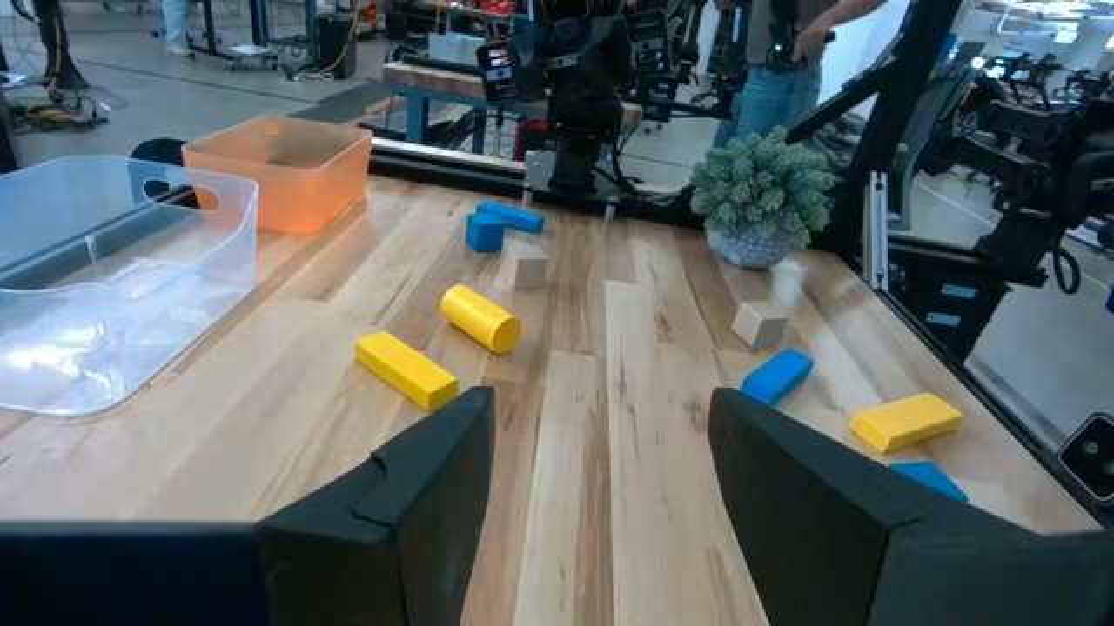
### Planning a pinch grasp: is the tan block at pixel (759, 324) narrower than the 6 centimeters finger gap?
Yes.

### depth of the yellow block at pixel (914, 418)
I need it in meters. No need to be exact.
Roughly 0.40 meters from the viewpoint.

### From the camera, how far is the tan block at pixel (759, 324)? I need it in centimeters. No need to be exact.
48 centimeters, roughly.

